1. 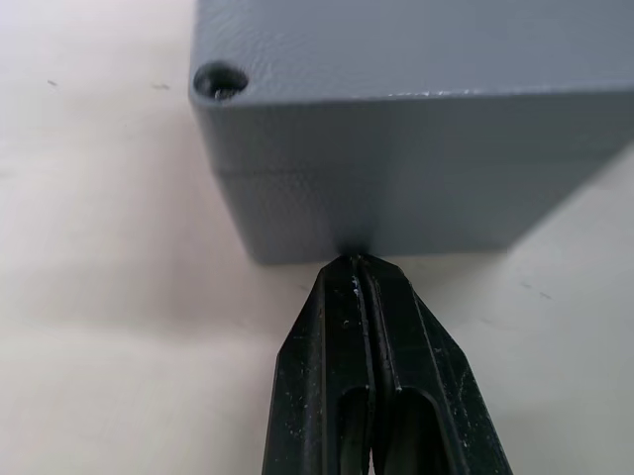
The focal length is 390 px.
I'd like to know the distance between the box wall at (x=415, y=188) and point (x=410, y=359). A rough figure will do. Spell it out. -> One inch
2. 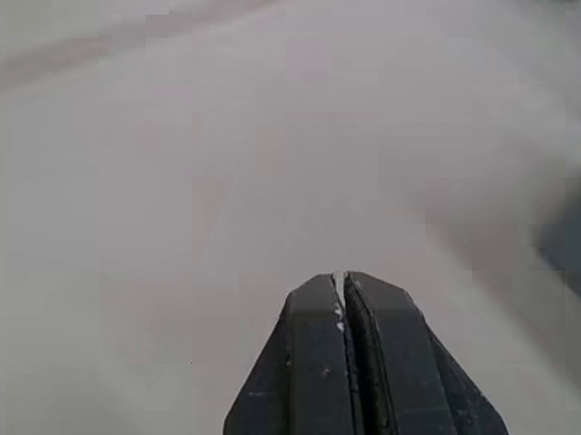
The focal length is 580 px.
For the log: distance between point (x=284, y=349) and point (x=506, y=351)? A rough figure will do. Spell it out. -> Five inches
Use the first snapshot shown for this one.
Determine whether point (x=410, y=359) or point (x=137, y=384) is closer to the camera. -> Point (x=410, y=359)
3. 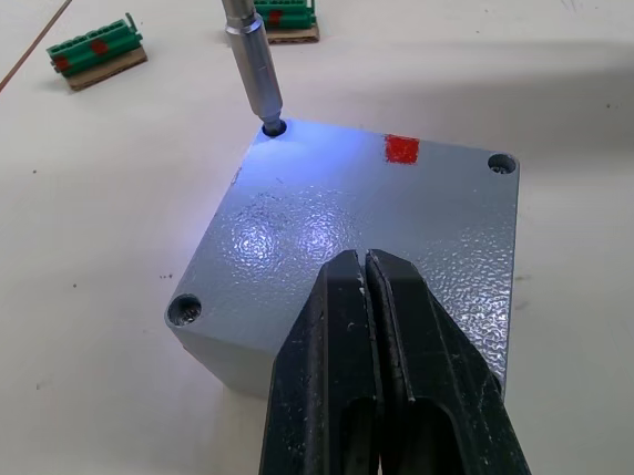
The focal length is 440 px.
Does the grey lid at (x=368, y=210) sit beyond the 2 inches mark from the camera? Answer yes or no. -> Yes
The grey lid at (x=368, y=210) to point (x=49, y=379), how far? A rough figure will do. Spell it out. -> Five inches
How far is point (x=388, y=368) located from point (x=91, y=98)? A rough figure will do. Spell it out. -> Nine inches
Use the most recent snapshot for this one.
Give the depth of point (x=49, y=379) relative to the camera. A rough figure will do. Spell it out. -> Six inches
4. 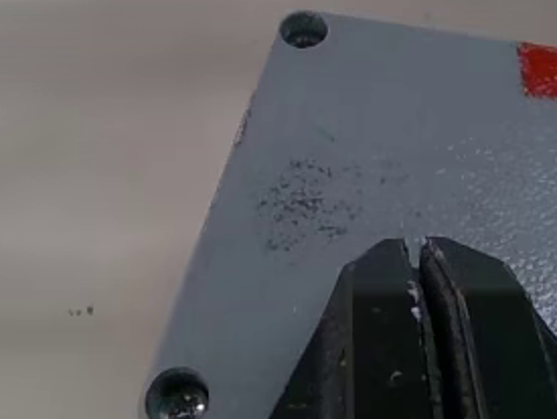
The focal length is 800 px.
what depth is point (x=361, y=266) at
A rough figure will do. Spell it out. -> Four inches
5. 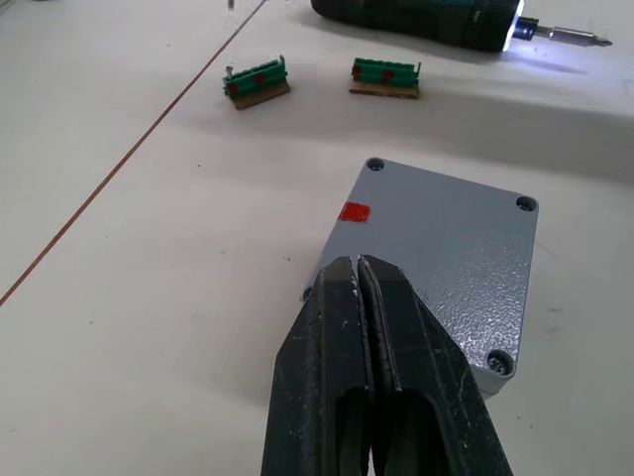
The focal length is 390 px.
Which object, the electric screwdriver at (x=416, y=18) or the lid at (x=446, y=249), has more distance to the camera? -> The electric screwdriver
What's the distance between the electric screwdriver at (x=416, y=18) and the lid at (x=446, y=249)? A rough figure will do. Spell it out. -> Ten inches
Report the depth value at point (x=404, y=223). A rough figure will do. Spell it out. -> Six inches
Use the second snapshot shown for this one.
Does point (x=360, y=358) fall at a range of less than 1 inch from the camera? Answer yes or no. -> No
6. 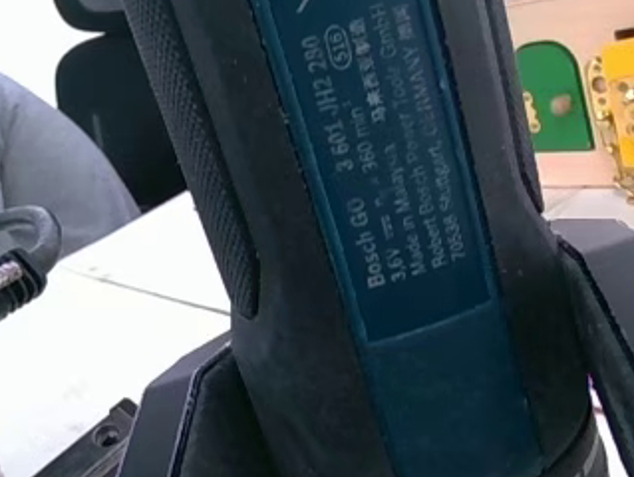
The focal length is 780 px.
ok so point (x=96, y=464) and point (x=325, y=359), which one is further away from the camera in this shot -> Point (x=96, y=464)
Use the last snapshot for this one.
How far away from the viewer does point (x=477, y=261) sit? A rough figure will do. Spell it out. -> Three inches
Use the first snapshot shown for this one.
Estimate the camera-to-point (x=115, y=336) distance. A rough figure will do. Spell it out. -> Four inches
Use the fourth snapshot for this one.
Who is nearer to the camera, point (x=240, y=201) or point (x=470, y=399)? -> Point (x=470, y=399)
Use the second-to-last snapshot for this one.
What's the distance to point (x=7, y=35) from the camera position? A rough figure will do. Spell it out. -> Fourteen inches
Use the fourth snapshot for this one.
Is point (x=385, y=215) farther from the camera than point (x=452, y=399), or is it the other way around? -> Point (x=385, y=215)
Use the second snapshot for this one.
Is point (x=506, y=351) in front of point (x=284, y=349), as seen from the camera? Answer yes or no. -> No
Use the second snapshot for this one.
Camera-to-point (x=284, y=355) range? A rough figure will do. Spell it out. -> Three inches
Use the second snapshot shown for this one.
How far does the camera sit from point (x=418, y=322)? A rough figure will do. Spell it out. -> Three inches
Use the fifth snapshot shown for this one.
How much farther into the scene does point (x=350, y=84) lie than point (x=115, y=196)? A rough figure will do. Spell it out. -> Two inches
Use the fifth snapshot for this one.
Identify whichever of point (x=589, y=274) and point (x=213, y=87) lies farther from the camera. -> Point (x=213, y=87)
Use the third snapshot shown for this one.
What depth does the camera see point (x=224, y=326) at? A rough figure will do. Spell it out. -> Four inches
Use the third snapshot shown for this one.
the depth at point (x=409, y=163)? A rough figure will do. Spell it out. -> Five inches
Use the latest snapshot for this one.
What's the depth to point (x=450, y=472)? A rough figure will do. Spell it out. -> Three inches
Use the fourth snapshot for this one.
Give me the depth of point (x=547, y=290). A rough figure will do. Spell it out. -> Four inches
